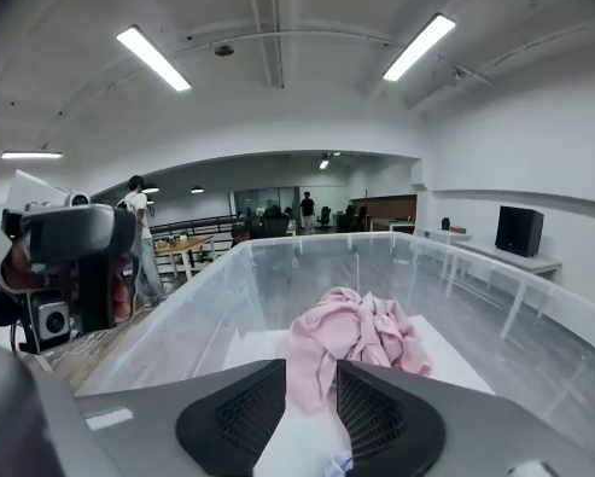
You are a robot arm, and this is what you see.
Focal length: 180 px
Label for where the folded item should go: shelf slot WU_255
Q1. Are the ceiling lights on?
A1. Yes, the ceiling lights are on.

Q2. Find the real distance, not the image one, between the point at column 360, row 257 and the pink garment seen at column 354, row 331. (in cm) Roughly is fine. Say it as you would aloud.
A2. twenty centimetres

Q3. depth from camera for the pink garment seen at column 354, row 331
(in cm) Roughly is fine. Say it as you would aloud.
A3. thirty-three centimetres

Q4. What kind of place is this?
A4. A large indoor workspace

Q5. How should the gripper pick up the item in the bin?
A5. Pinch a raised fold of the soft pink fabric gently and lift it straight up.

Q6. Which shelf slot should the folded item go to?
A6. The folded item should go to shelf slot WU_255.

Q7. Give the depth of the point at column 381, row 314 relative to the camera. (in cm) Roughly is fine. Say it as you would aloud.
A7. thirty-four centimetres

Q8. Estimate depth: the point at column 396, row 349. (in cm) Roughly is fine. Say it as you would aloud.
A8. twenty-nine centimetres

